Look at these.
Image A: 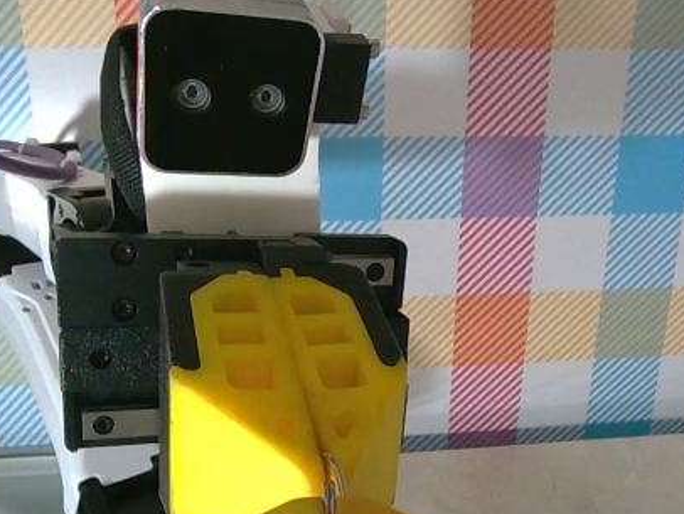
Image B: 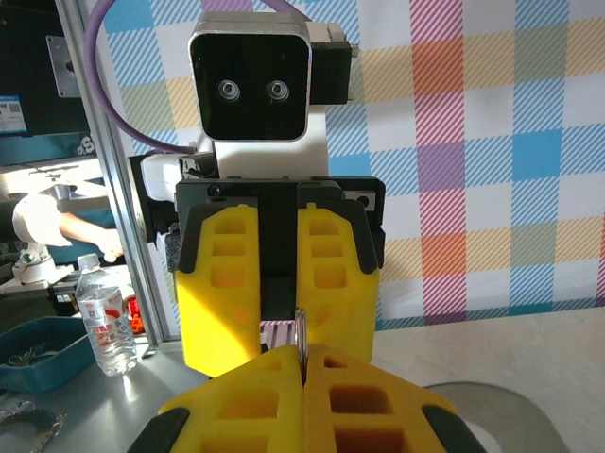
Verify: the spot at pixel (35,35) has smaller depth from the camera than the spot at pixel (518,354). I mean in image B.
no
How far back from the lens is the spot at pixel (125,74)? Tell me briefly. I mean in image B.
The spot at pixel (125,74) sits about 65.6 cm away.
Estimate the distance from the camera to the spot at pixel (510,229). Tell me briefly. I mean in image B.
I'd say 71.7 cm.
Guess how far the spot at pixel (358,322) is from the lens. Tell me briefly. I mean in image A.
Close to 15.0 cm.
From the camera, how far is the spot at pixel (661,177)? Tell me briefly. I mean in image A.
About 74.9 cm from the camera.
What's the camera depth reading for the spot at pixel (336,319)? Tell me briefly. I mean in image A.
The camera is 15.0 cm from the spot at pixel (336,319).
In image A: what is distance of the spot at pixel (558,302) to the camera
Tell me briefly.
The spot at pixel (558,302) sits about 76.8 cm away.
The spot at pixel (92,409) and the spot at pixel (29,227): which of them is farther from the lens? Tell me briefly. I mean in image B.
It's the spot at pixel (29,227).
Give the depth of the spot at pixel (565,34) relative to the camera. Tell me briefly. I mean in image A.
Roughly 69.4 cm from the viewpoint.
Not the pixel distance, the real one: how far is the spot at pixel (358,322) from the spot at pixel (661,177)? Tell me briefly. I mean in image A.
About 70.1 cm apart.
